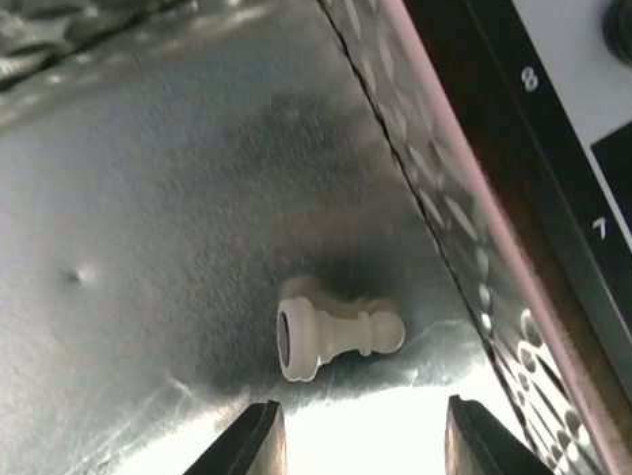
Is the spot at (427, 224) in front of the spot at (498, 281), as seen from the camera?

no

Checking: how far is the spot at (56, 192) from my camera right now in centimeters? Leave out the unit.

10.7

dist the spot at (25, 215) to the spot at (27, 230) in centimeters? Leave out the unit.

0.3

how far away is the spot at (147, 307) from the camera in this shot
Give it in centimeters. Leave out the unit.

11.1

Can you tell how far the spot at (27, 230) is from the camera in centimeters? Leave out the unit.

10.8

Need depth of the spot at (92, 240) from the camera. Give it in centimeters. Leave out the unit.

10.9

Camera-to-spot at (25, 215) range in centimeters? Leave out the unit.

10.7

